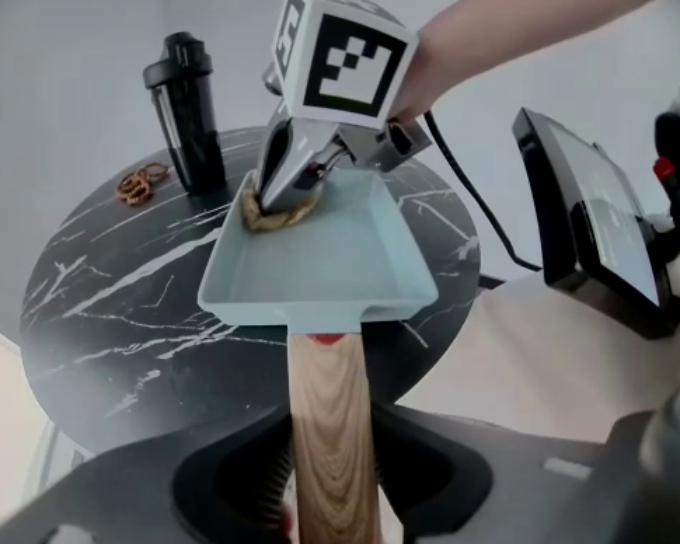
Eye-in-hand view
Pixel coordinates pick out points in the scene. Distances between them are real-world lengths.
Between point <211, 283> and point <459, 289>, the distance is 22 cm.
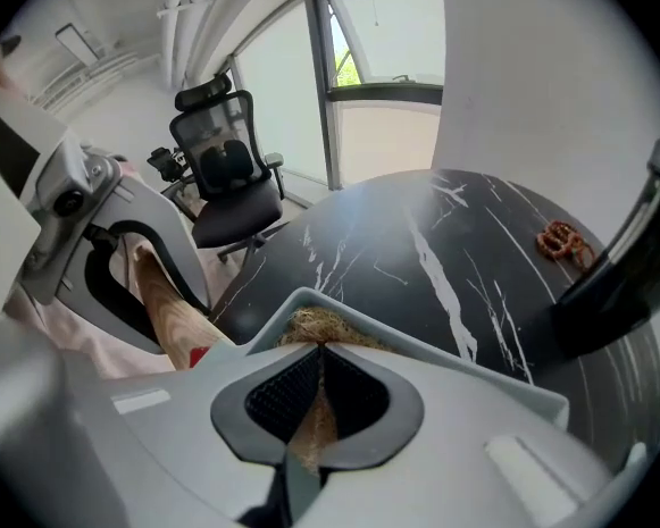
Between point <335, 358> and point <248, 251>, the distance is 109 cm.
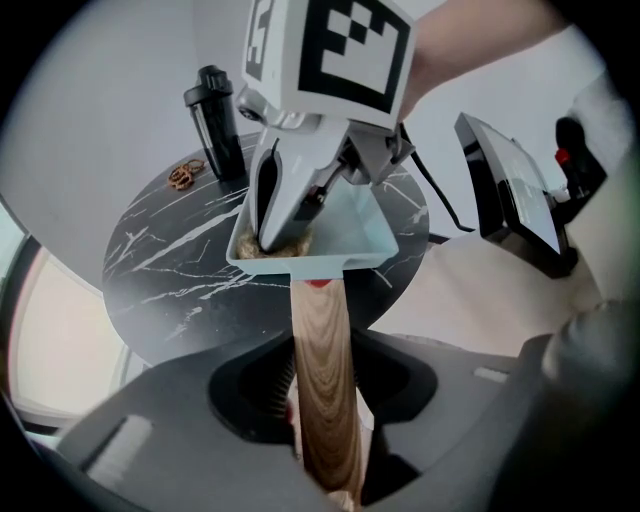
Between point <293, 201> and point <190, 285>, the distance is 16 cm.
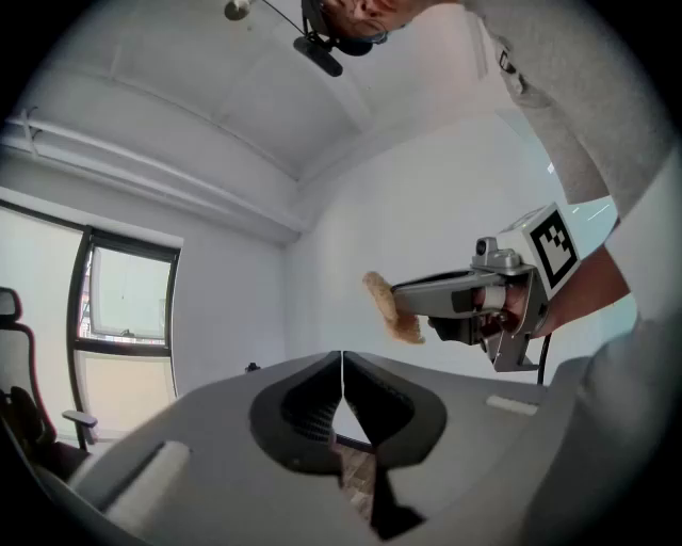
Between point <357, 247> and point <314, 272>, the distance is 48 cm.
